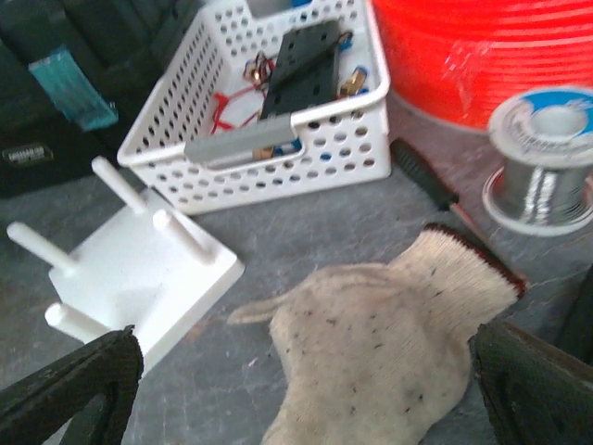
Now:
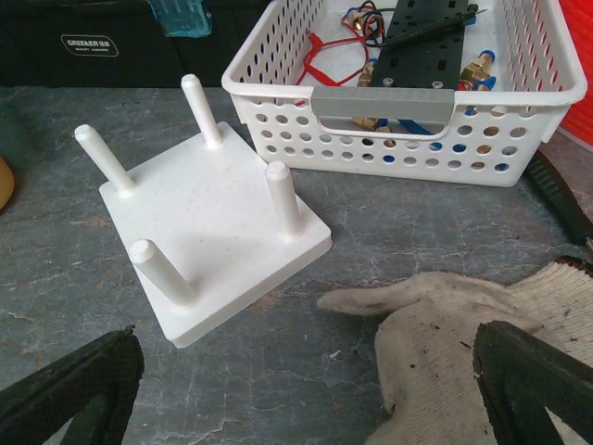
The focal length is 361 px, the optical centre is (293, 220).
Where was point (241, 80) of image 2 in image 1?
[138, 151]
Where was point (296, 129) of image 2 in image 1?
[193, 178]
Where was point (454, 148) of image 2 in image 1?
[322, 159]
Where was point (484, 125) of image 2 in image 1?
[331, 134]
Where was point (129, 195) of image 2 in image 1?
[72, 272]
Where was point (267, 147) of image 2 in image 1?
[179, 200]
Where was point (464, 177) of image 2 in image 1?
[345, 179]
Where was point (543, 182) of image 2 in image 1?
[407, 165]
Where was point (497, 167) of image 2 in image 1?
[365, 164]
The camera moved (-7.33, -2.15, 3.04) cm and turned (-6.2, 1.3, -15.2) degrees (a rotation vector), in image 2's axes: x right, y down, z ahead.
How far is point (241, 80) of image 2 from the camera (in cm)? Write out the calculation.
In image 1: (138, 151)
Lens distortion: small
Corrected for the turn = (138, 151) rotated by (6.2, -1.3, 15.2) degrees = (153, 67)
Parallax in x = 153 − 241 = -88 px
Pixels from centre = 153 − 293 = -140 px
Depth = (focal length × move right − pixels from centre × move ahead) ÷ parallax = (361 × (-7.33) − (-140) × 3.04) ÷ (-88) = (-2646.13 − (-425.6)) ÷ (-88) = -2220.53 ÷ (-88) = 25.2 cm
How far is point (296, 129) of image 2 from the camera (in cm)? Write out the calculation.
In image 1: (193, 178)
Lens distortion: small
Corrected for the turn = (193, 178) rotated by (6.2, -1.3, 15.2) degrees = (202, 111)
Parallax in x = 202 − 296 = -94 px
Pixels from centre = 202 − 293 = -91 px
Depth = (focal length × move right − pixels from centre × move ahead) ÷ parallax = (361 × (-7.33) − (-91) × 3.04) ÷ (-94) = (-2646.13 − (-276.64)) ÷ (-94) = -2369.49 ÷ (-94) = 25.2 cm
